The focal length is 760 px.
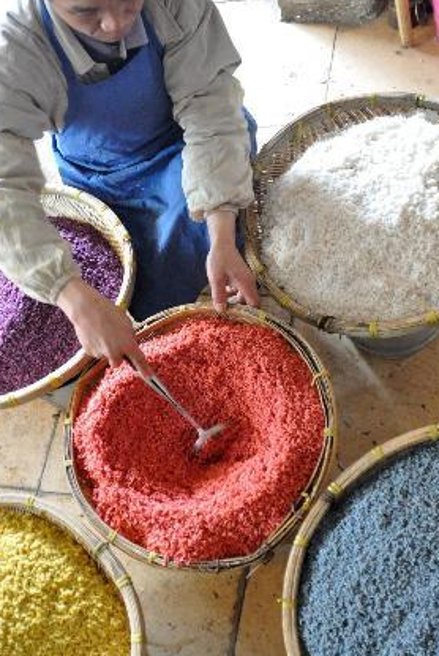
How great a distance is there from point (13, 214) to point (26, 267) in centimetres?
9

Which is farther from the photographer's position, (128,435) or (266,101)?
(266,101)

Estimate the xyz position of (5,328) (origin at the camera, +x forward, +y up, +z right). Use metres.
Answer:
(1.56, 0.00, -0.44)

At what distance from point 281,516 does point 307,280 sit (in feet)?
1.40

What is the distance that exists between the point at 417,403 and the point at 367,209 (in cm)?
48

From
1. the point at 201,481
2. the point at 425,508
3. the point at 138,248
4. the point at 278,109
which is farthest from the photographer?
the point at 278,109

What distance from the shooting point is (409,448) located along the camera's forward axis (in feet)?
4.07

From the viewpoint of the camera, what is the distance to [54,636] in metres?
1.21

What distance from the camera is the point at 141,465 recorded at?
4.40 ft

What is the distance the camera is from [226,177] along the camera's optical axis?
4.56 ft

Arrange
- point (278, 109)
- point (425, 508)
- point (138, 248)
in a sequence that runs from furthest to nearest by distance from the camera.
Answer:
point (278, 109), point (138, 248), point (425, 508)

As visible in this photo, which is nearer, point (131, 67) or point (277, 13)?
point (131, 67)

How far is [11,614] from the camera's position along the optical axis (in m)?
1.21

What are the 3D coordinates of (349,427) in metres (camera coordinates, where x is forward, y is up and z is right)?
(1.62, -0.21, 0.28)

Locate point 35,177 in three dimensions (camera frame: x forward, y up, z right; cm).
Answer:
(138, 27, -33)

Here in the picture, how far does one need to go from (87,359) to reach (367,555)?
62 centimetres

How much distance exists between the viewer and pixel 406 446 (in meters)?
1.23

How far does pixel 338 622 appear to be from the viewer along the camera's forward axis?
1113 mm

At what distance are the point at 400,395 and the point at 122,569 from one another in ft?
2.35

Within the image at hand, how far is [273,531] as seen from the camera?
1202 millimetres

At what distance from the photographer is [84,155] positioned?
1.61m

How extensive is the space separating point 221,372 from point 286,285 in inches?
7.8

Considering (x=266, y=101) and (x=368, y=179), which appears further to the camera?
(x=266, y=101)
